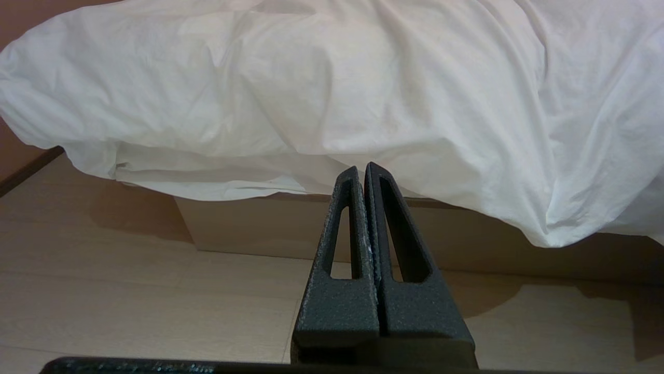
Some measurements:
Input: Can you estimate how far the point at (x=485, y=266) is from the grey-beige base plinth at pixel (x=249, y=228)?
Output: 61.8 centimeters.
Input: The grey-beige base plinth at pixel (x=249, y=228): more than 40 centimeters from the lens or not? True or false?
Output: True.
Input: Tell me the distance from the viewpoint to the point at (x=63, y=80).
Output: 57.2 centimeters.
Input: distance from camera to the point at (x=248, y=244)?
Output: 93.2 centimeters.
